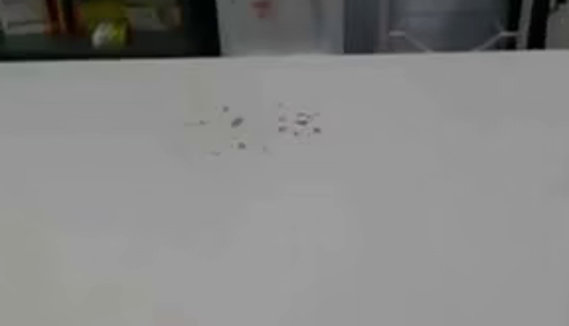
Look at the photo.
**What's the distance to pixel (22, 14) from the camera position?
(A) 183.5 cm
(B) 87.3 cm**
(A) 183.5 cm

**How far away from the viewer does pixel (326, 244) sit?
(A) 9.1 cm
(B) 19.2 cm
(C) 40.3 cm**
(C) 40.3 cm

**Give me the depth of pixel (131, 119).
(A) 183.3 cm
(B) 31.9 cm
(C) 102.3 cm
(D) 57.1 cm**
(D) 57.1 cm

**As seen in the photo, which lies farther from the camera: pixel (192, 234) or pixel (170, 48)?
(A) pixel (170, 48)
(B) pixel (192, 234)**
(A) pixel (170, 48)

**From this vantage point, how far off is pixel (83, 32)?
(A) 183.8 cm
(B) 374.2 cm**
(A) 183.8 cm

**How distant is pixel (131, 119) from pixel (192, 234)?
(A) 18.8 cm
(B) 26.8 cm**
(A) 18.8 cm

